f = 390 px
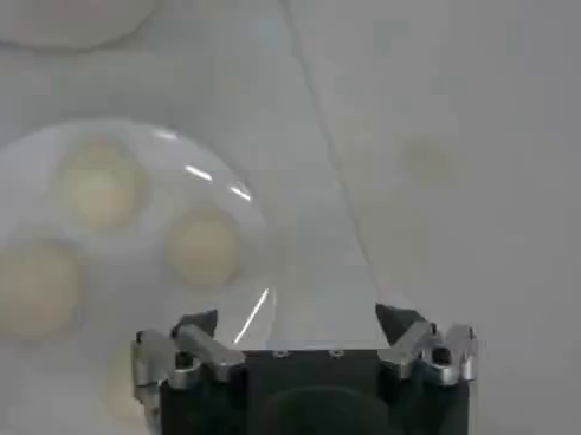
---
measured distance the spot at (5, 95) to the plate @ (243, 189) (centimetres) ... 25.9
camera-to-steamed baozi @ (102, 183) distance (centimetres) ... 38.7
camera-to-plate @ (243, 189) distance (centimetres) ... 46.1
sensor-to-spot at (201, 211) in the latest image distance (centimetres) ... 43.6
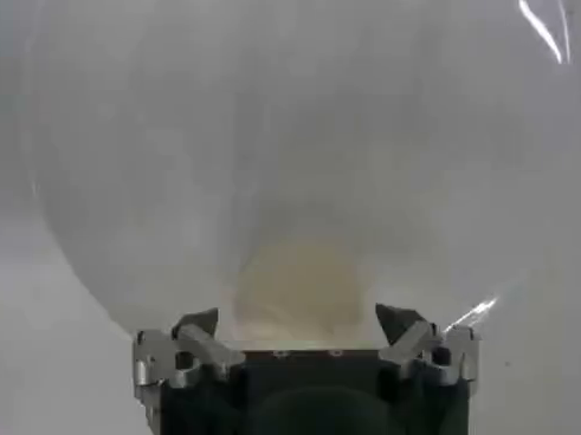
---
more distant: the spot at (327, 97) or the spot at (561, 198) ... spot at (561, 198)
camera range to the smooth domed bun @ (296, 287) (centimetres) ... 24.5
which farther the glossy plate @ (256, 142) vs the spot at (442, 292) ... spot at (442, 292)
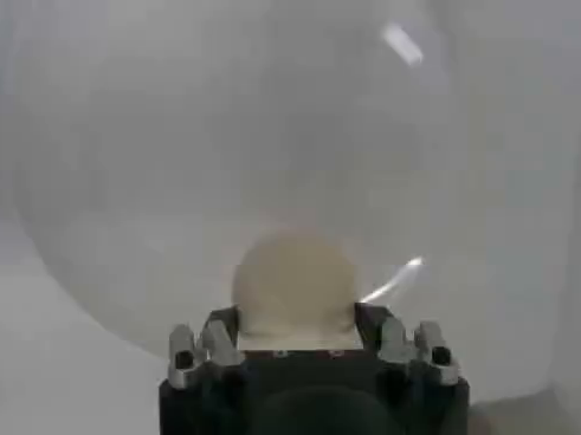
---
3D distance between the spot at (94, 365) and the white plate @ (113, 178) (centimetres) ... 13.8
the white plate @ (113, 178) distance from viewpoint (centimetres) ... 25.8
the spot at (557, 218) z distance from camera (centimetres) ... 36.3
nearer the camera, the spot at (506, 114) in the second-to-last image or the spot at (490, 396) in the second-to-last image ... spot at (506, 114) in the second-to-last image
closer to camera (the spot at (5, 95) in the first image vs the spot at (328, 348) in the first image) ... spot at (5, 95) in the first image
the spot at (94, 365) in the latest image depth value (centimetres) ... 27.4
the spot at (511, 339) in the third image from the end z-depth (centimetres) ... 40.9
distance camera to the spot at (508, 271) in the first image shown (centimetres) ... 40.2
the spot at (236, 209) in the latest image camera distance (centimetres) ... 28.4
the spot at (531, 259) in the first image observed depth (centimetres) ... 38.2
